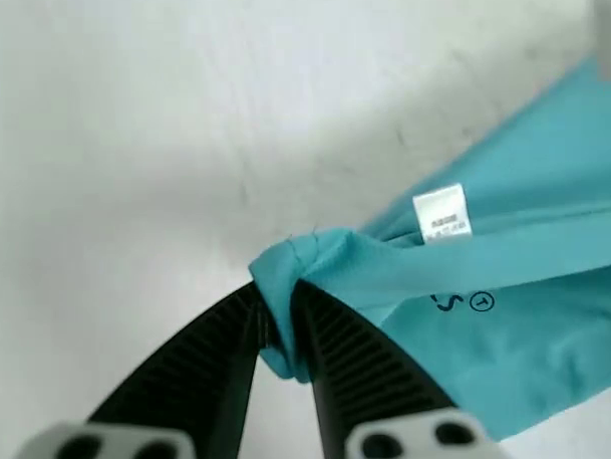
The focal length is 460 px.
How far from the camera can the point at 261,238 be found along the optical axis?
0.815 ft

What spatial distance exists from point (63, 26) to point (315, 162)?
154 millimetres

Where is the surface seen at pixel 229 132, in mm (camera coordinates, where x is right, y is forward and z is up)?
(-41, 241, 52)

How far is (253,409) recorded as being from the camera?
0.862 feet

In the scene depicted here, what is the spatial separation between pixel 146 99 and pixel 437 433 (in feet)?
0.735

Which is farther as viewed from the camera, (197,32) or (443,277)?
(197,32)

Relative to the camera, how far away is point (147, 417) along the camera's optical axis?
0.082m

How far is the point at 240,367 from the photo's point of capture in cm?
10.0

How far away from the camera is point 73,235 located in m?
0.266

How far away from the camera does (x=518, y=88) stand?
8.54 inches

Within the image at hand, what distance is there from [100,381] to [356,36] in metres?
0.248

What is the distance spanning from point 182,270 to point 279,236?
0.203ft

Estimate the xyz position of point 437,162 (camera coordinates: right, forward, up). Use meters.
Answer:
(0.066, 0.227, 0.033)

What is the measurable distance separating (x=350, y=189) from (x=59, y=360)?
0.208m

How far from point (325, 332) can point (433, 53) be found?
166 mm

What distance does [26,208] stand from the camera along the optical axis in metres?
0.266

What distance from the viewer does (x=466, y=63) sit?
0.719 feet

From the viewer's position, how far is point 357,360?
9.9cm

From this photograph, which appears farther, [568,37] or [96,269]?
[96,269]

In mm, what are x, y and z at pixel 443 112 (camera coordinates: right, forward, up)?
(68, 224, 57)
